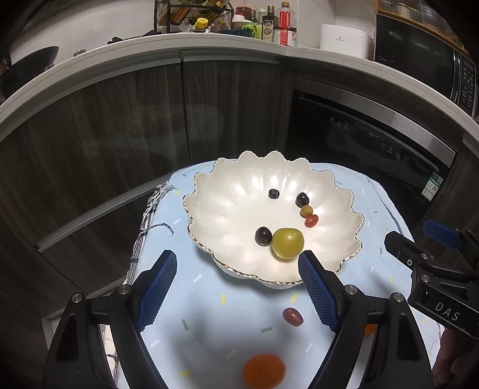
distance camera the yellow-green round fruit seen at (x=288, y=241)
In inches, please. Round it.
Around 9 in.
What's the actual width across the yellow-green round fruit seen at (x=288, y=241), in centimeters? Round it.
Around 5 cm.
